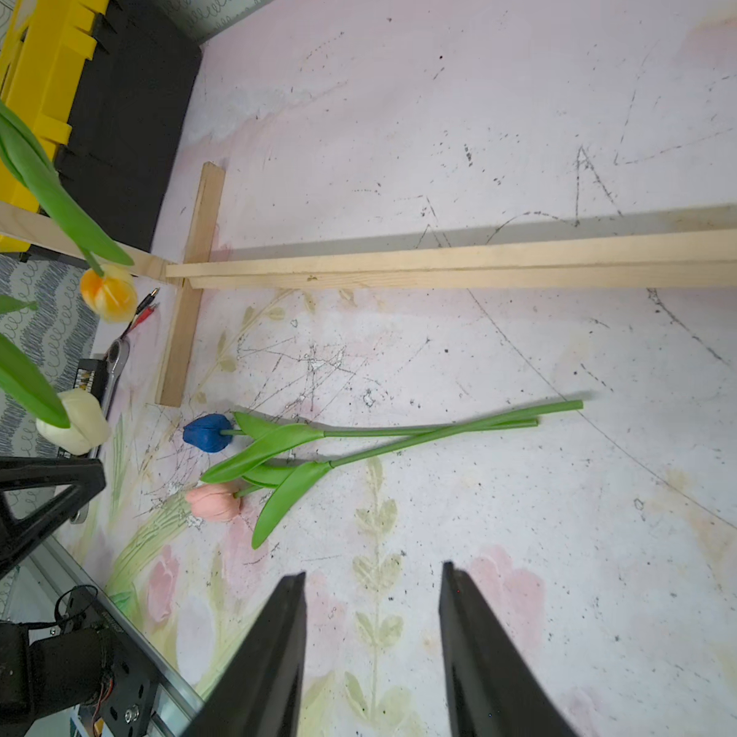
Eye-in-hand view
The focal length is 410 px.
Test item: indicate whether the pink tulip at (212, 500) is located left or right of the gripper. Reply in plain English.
To center on the pink tulip at (212, 500), the arm must translate left.
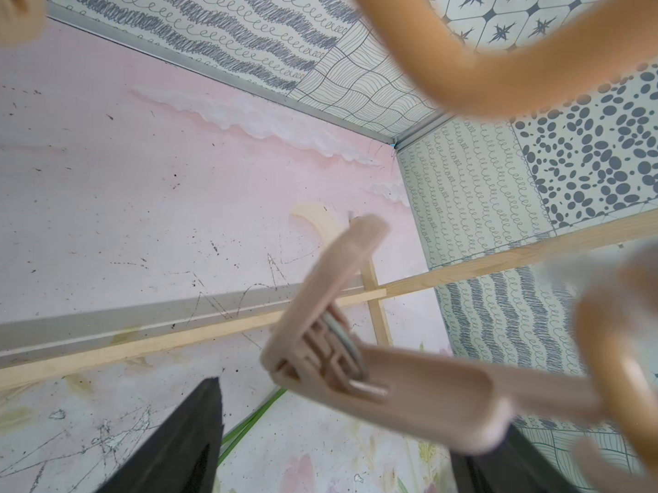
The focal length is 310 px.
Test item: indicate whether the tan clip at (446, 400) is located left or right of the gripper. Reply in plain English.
To center on the tan clip at (446, 400), the arm must translate right.
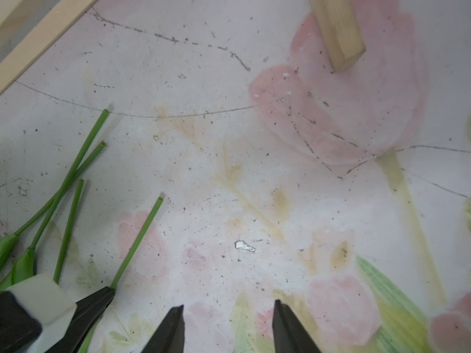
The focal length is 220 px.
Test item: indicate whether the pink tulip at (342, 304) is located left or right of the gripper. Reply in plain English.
To center on the pink tulip at (342, 304), the arm must translate right.
